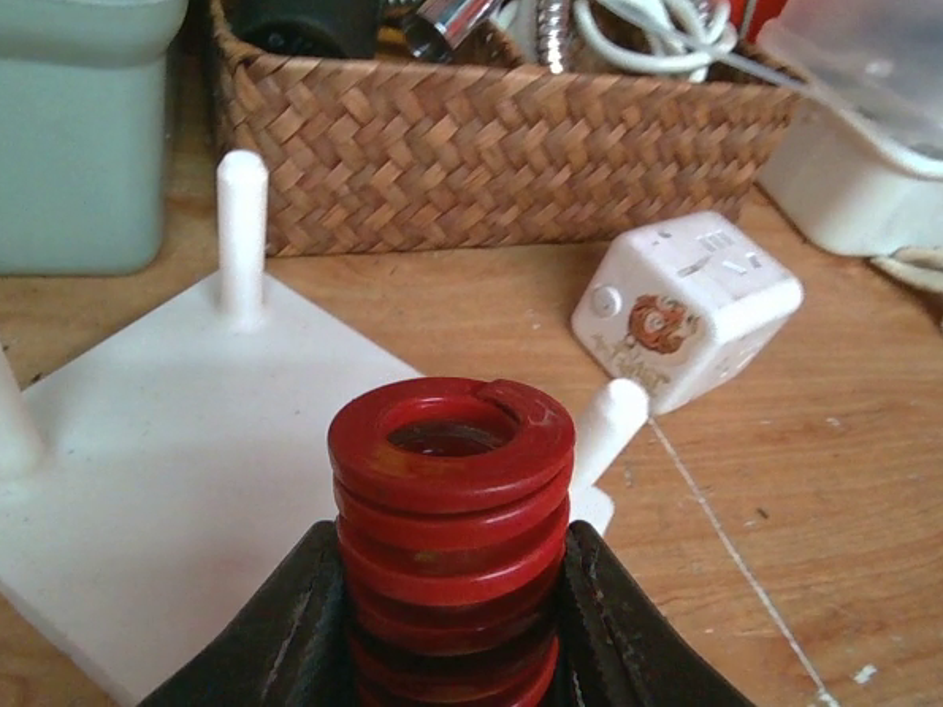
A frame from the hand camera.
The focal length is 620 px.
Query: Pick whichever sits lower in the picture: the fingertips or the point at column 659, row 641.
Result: The point at column 659, row 641.
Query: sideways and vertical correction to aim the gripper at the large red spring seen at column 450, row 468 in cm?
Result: Left: 0.0 cm, up: 3.0 cm.
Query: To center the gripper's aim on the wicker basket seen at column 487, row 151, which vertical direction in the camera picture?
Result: Up.
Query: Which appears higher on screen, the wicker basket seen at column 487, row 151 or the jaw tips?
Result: The wicker basket seen at column 487, row 151.
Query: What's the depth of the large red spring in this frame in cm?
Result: 6.6 cm.
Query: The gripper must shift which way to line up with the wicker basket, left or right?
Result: Right.
